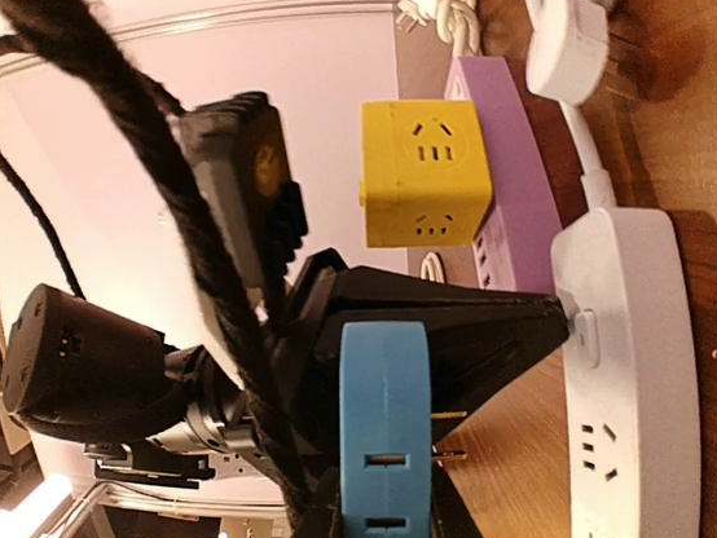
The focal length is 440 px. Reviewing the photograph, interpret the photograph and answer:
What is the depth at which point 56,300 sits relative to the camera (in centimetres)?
14.0

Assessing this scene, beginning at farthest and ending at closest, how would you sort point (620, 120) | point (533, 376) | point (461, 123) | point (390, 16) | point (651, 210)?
point (390, 16), point (533, 376), point (461, 123), point (620, 120), point (651, 210)

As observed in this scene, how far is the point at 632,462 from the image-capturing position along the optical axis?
0.316 ft

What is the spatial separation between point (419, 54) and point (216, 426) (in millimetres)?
474

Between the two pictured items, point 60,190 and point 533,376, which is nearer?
point 533,376

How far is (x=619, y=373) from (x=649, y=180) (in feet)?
0.215

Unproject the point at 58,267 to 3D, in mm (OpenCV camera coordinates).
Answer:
(-607, 1, 748)

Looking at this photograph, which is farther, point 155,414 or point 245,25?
point 245,25

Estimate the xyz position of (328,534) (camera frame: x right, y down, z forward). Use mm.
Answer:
(-6, 46, 67)

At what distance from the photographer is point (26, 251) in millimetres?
742

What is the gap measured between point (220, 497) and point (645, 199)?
1.016m

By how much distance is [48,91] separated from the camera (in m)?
0.730

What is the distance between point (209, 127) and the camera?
0.107 meters

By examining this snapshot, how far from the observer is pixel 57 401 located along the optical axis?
5.20 inches

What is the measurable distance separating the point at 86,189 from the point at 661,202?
91.9cm

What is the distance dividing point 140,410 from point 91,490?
0.928 m

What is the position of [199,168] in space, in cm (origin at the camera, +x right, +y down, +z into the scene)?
(-4.1, -2.6, 10.7)

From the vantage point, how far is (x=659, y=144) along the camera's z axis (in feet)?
0.373

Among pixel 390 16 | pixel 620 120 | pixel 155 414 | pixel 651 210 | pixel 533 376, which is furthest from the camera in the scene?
pixel 390 16

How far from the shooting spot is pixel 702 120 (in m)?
0.092

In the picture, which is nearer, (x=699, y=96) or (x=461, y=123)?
(x=699, y=96)

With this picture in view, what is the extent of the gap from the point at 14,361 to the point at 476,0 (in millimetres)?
347

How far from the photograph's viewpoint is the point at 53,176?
75.1cm
